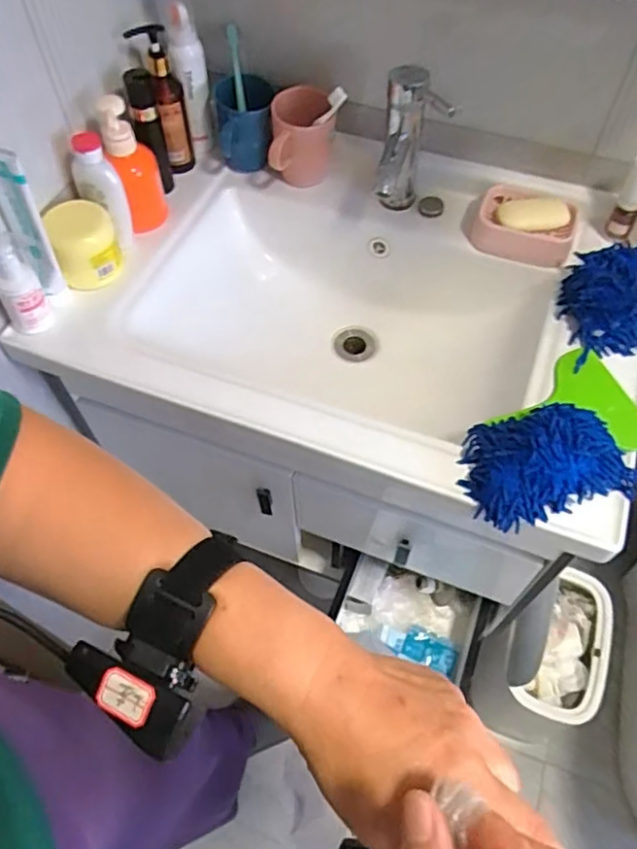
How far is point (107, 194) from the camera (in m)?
0.723
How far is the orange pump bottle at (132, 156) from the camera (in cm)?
76.3
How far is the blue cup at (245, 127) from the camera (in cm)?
84.6
